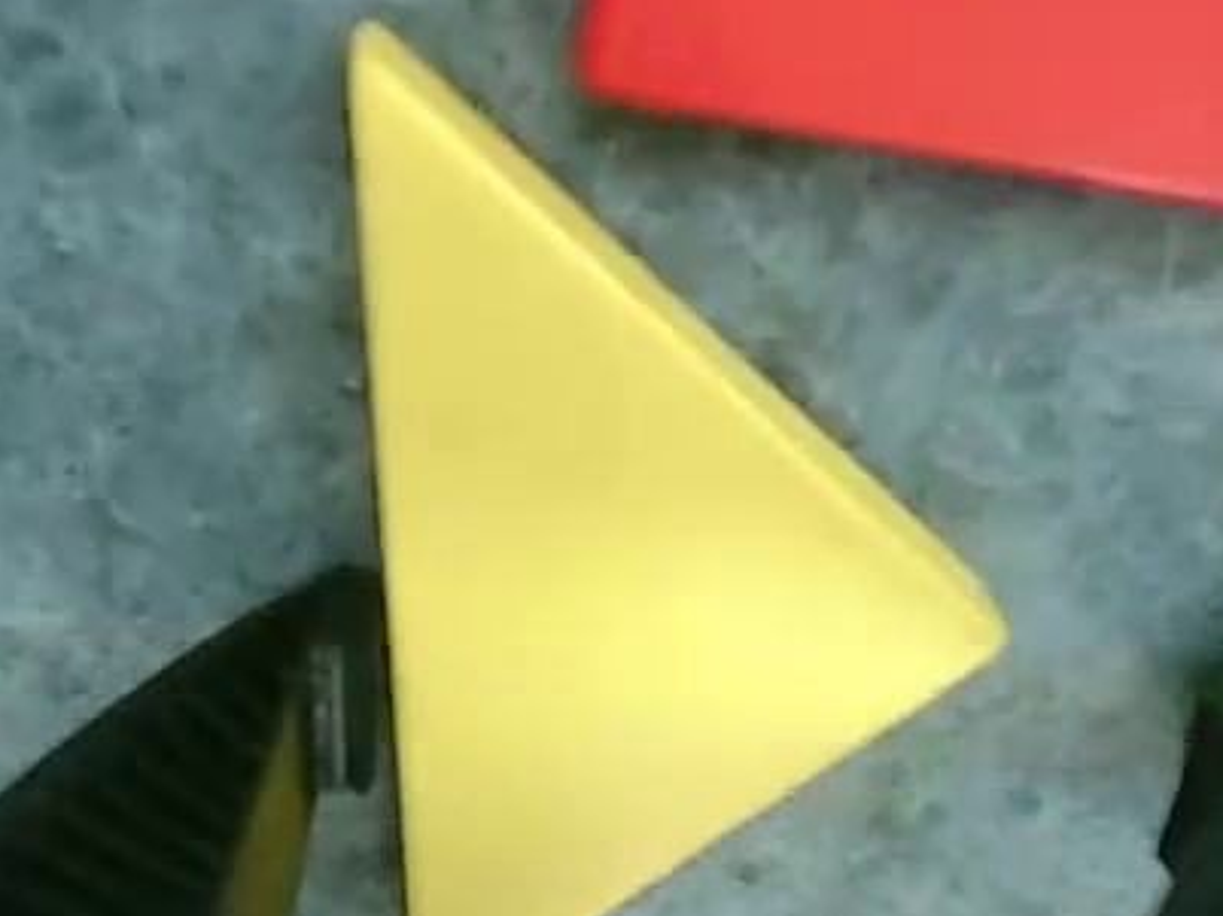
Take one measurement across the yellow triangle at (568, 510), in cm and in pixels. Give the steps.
Real size ≈ 3.9 cm
Opposite edges: (381, 524), (884, 487)
Size in pixels = √((884 − 381)² + (524 − 487)²) = 504 px
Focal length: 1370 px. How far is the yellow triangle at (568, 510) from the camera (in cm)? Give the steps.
Distance from the camera = focal length × real size ÷ size in pixels = 1370 × 3.9 ÷ 504 = 10.6 cm
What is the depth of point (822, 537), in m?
0.102
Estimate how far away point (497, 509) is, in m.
0.100
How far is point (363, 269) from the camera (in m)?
0.095
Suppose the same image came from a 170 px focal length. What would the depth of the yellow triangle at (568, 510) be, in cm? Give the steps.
Distance from the camera = focal length × real size ÷ size in pixels = 170 × 3.9 ÷ 504 = 1.3 cm
